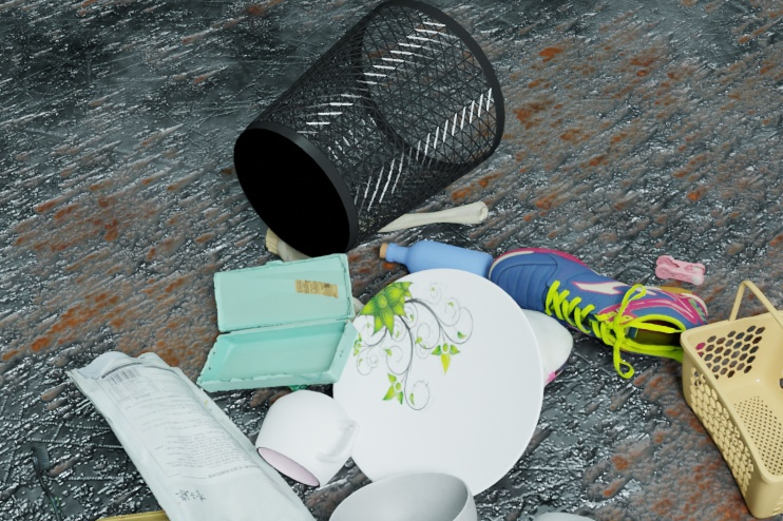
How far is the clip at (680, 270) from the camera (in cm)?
113.3
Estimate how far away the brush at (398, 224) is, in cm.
116.6
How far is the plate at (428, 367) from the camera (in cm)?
95.3
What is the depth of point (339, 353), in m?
1.001
